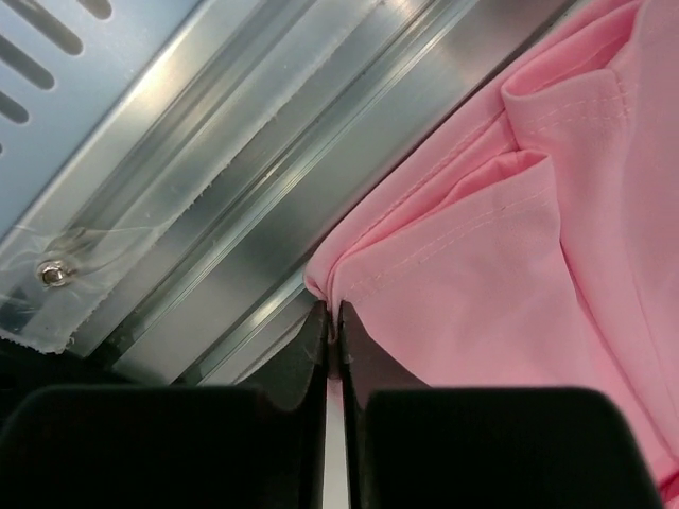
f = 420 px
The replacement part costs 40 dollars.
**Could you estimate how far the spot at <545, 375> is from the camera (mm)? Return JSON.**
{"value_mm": 199}

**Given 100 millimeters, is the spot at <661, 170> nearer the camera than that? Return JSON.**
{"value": false}

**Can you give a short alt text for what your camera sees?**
A black gripper holds the corner of a folded pink cloth beside a silver metal frame.

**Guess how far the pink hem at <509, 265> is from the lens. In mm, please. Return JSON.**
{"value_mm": 158}

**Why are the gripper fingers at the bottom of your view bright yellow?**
They aren't yellow; the gripper fingers are black.

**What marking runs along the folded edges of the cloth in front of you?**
A line of stitching

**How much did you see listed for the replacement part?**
40 dollars

